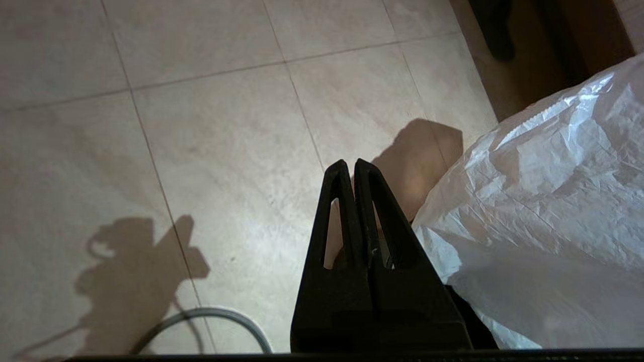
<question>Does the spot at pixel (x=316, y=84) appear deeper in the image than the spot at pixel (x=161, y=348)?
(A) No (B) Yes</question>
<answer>B</answer>
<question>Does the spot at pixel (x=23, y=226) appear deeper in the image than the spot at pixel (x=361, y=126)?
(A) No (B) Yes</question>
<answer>A</answer>
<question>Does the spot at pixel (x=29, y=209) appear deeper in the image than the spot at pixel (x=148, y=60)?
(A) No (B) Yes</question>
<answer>A</answer>
